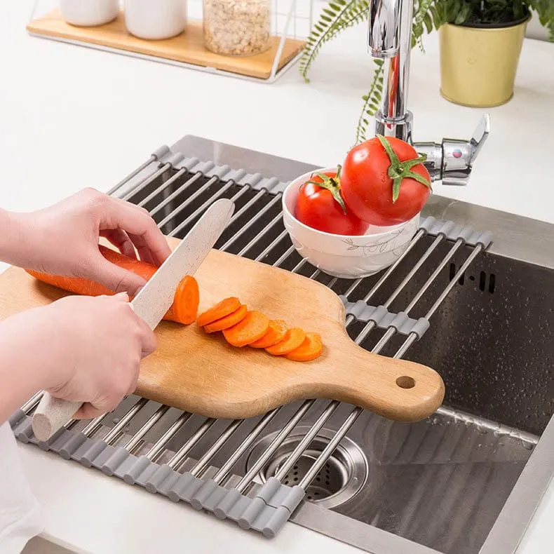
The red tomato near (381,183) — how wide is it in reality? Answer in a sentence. I'd put it at 0.08m.
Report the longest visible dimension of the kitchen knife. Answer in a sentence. That's around 0.25m.
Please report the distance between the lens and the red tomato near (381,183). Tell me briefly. Roughly 1.24m from the viewpoint.
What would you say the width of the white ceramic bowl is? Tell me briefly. 0.11m, roughly.
